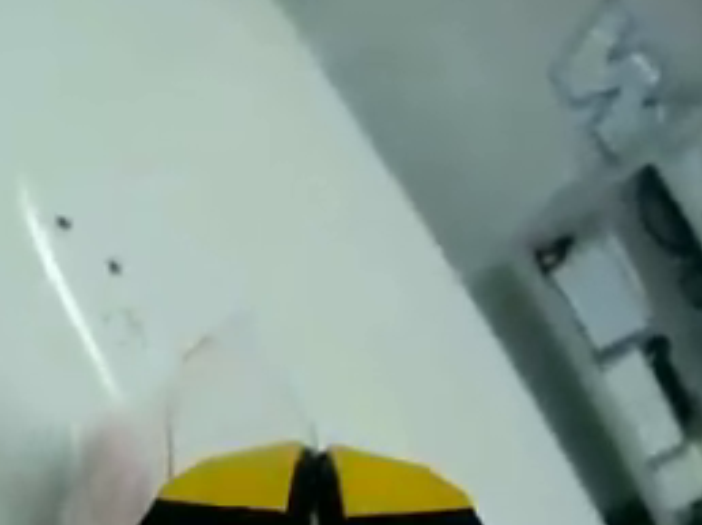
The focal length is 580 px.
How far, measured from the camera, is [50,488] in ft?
0.599

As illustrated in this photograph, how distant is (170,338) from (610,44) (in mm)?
2488

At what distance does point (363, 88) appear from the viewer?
2.503m

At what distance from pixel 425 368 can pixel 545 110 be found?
6.861ft

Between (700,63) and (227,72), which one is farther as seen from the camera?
(700,63)

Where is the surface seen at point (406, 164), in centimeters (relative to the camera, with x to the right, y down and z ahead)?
(25.1, -43.0, 253.3)

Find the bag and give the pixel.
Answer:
(180, 431)

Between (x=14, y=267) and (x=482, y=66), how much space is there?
2411 mm

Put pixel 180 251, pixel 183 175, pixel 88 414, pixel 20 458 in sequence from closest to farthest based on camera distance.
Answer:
pixel 20 458
pixel 88 414
pixel 180 251
pixel 183 175

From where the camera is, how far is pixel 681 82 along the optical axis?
7.081 ft

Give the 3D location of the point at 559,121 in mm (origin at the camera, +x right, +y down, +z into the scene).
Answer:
(908, -582, 2329)

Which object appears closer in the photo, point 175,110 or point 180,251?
point 180,251

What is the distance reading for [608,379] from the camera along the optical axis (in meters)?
2.086

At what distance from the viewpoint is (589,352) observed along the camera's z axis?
1.934m

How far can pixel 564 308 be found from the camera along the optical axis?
2105 mm

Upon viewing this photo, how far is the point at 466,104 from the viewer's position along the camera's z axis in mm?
2411

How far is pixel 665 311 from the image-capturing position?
228.5 cm

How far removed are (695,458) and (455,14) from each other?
215.7 centimetres
